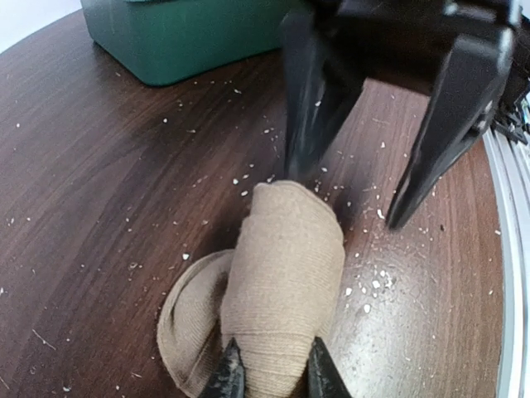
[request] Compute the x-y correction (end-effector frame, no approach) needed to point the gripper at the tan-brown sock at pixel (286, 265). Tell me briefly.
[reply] Jog 0.003m right and 0.034m up.
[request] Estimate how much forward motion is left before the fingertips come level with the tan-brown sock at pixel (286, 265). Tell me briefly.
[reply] That'd be 0.007m.
